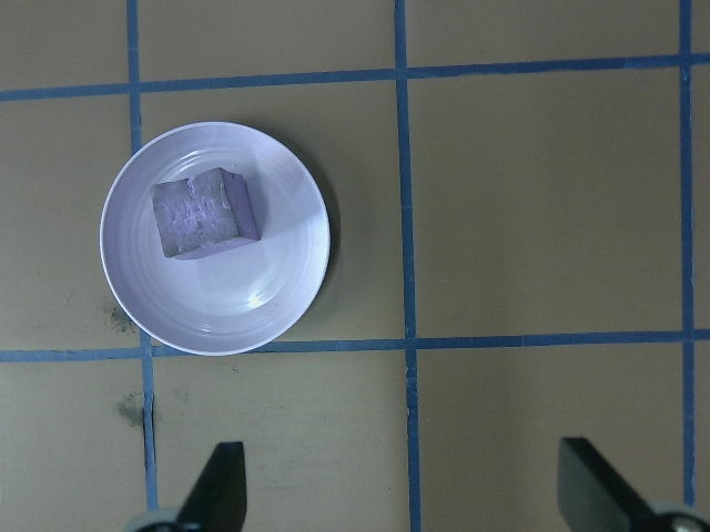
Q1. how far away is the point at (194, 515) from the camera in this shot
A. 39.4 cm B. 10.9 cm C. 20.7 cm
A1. B

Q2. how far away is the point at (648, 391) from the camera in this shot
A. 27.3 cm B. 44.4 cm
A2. B

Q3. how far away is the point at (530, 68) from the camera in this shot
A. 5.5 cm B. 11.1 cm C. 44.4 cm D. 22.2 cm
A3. C

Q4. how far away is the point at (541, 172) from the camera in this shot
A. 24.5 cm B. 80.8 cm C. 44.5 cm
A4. C

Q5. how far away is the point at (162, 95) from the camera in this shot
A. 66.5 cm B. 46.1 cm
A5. B

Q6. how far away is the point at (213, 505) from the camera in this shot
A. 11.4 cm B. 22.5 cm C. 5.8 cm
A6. A

